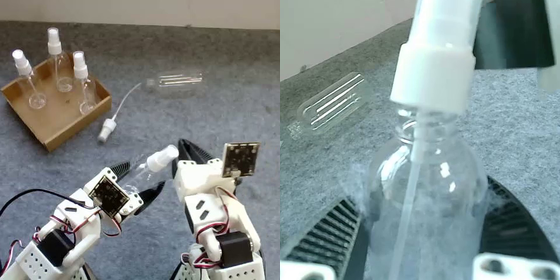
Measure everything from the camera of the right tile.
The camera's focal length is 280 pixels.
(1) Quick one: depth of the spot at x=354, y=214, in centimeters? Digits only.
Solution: 10.4
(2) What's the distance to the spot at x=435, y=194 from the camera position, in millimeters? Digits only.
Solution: 95
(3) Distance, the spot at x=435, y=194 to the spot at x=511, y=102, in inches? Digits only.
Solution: 10.5
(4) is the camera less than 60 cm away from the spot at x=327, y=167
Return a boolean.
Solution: True
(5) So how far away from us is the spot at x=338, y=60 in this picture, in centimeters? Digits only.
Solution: 49.8
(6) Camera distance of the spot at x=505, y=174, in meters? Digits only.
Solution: 0.257
